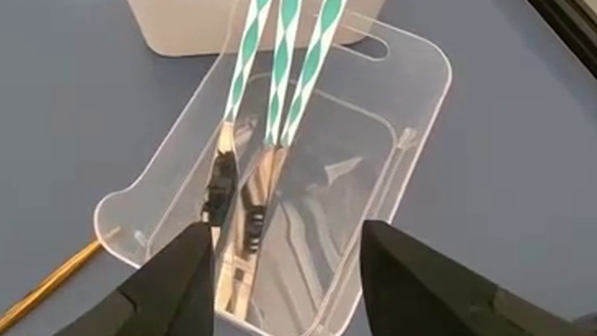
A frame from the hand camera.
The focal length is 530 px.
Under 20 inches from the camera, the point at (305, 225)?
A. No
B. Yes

B

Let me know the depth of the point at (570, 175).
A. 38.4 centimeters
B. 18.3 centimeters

A

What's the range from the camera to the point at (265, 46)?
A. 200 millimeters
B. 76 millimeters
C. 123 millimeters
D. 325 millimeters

D

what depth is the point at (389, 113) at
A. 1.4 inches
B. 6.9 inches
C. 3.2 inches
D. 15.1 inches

D

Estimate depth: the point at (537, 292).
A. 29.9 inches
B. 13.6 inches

B

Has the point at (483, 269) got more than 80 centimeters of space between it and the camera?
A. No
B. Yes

A

